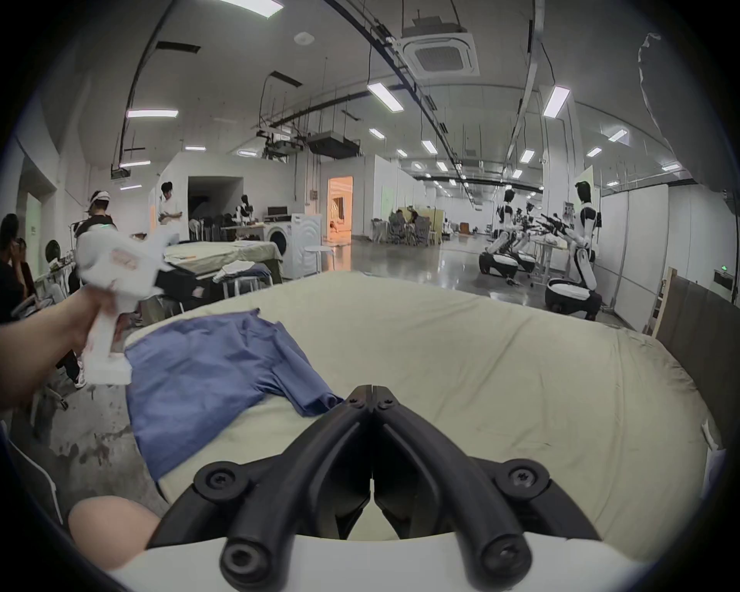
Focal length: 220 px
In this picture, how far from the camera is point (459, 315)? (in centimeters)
73.3 centimeters
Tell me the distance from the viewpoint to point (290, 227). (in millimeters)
2491 millimeters
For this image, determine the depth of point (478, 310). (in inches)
30.8 inches
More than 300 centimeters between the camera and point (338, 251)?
Yep
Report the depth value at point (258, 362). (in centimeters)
40.8 centimeters
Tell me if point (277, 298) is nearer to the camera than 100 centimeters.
Yep
